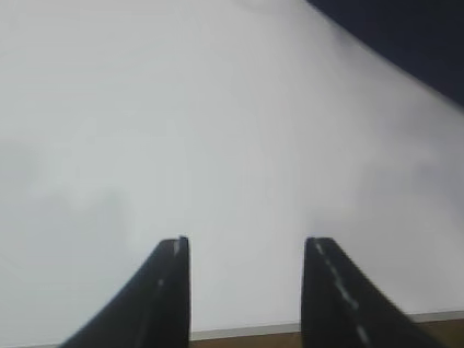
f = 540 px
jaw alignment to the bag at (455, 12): 5.3in right / 0.9in up
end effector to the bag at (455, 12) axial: 9.7in
